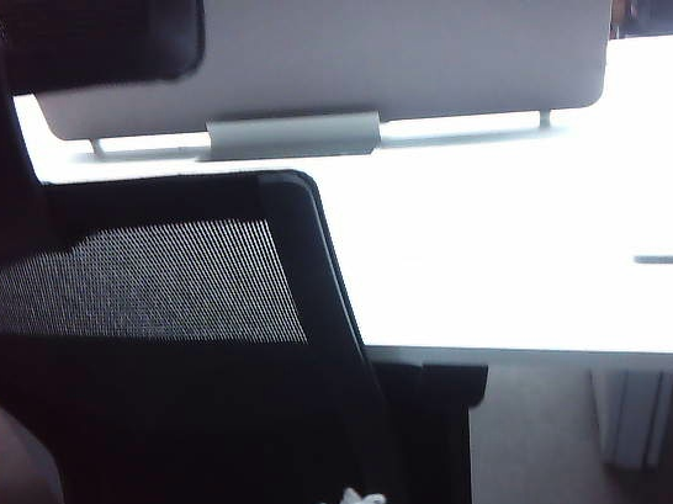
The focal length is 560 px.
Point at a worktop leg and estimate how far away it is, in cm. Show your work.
Location: (632, 399)
Edge pixels: (598, 420), (666, 420)
Apparent size = 666 - 598 = 68 px
Actual size ≈ 15.3 cm
Distance from the camera = focal length * actual size / apparent size = 560 * 15.3 / 68 = 126.0 cm
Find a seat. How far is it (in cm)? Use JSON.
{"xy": [175, 344], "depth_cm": 50.3}
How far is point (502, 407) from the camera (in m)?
1.490
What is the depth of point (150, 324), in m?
0.487
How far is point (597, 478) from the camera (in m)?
1.277
